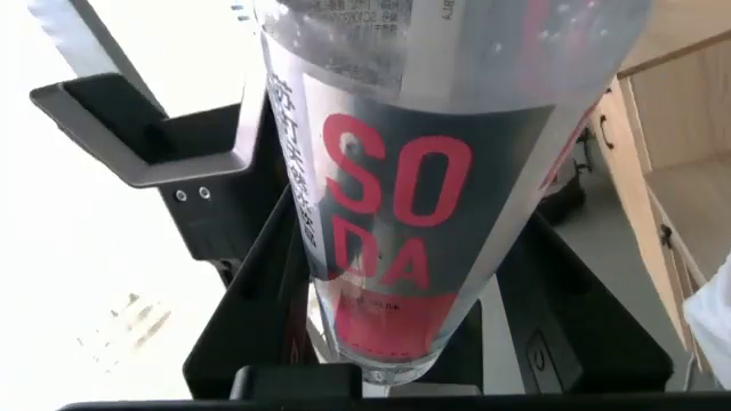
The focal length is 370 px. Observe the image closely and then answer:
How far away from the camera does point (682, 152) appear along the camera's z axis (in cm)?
84.1

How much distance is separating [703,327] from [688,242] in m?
0.297

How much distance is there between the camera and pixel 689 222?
28.91 inches

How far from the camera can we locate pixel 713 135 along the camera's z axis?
0.806 meters

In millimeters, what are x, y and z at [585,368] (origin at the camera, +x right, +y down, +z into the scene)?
(39, 29, 66)

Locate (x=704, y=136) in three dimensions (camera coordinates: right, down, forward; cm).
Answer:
(74.3, -14.8, 81.3)

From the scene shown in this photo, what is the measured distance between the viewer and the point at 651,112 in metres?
0.833

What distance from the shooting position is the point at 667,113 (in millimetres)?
822

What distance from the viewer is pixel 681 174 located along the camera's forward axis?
0.860 metres

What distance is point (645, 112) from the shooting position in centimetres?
83.7

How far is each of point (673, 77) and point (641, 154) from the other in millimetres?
179

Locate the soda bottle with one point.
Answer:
(399, 171)

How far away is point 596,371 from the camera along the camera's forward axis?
0.214 ft
